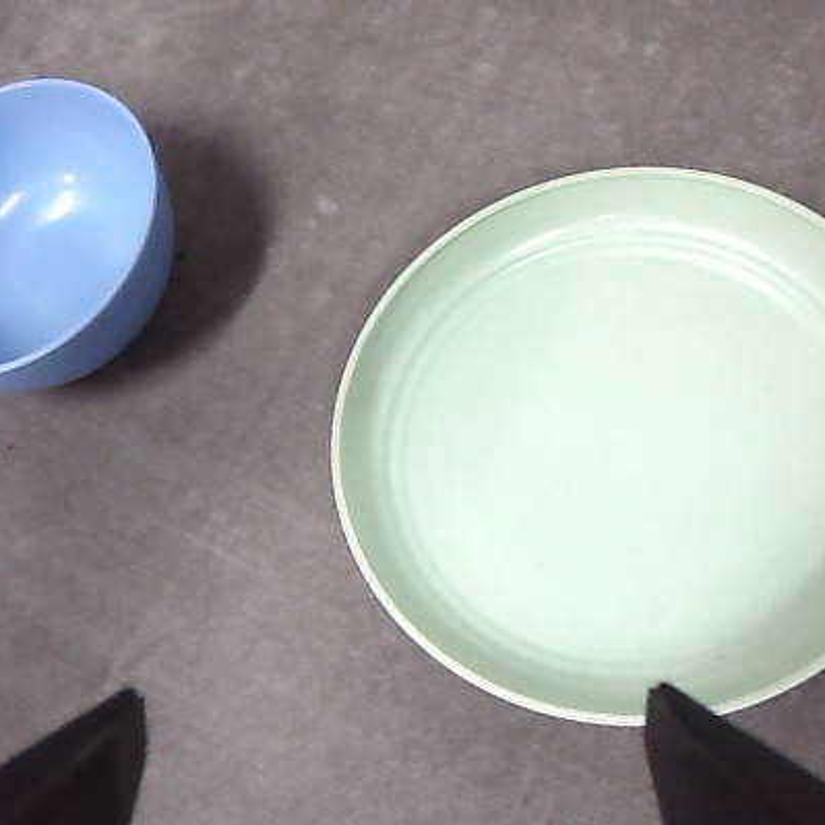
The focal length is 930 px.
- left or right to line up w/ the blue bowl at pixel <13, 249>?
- Left, no doubt.
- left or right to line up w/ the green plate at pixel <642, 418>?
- Right, no doubt.
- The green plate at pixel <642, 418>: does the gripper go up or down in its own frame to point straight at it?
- It's down.
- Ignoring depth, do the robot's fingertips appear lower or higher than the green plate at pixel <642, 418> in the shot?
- The robot's fingertips are lower in the shot.
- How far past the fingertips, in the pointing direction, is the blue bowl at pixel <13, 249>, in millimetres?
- 328 mm more.
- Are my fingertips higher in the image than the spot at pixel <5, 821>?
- Yes.
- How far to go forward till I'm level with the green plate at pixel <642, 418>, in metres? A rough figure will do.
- 0.22 m or so.
